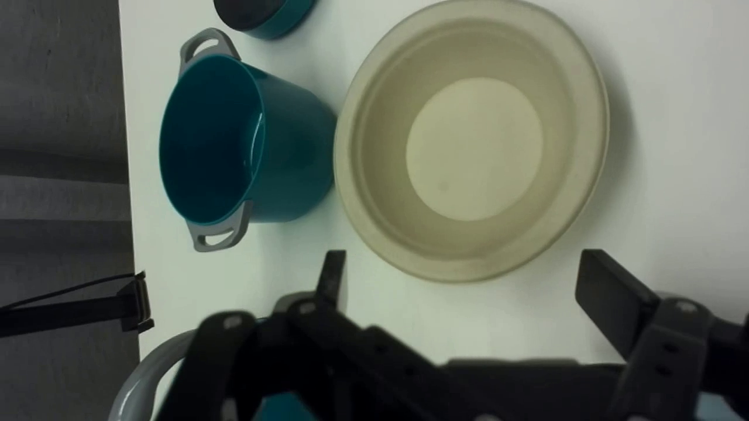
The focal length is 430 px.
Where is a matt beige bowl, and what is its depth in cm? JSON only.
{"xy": [474, 148], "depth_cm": 26.3}
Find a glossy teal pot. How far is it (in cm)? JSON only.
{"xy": [289, 148], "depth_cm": 27.7}
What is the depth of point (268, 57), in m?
0.377
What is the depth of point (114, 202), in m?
0.647
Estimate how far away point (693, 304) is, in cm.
11.5
